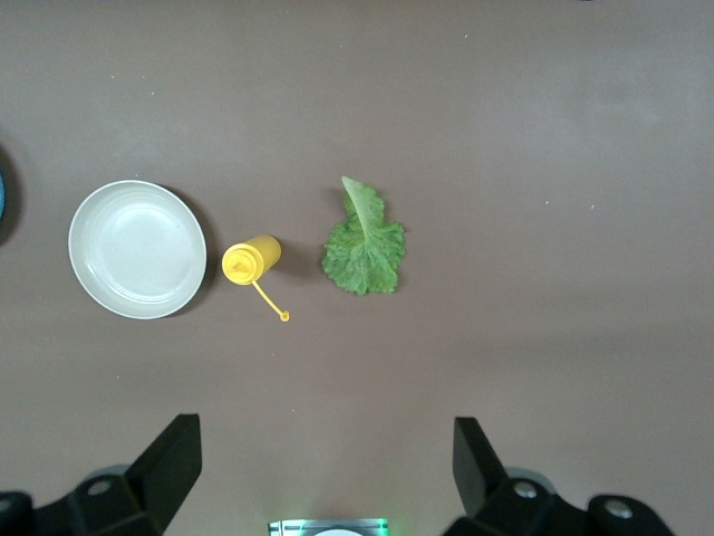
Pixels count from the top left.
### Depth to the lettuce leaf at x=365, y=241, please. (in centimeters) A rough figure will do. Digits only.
60

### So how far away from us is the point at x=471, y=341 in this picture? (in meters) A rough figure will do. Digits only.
0.65

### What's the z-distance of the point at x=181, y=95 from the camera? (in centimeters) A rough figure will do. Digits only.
59

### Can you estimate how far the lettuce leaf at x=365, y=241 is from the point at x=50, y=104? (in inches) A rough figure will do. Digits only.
19

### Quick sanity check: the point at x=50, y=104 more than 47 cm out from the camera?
Yes

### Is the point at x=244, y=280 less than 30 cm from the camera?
No

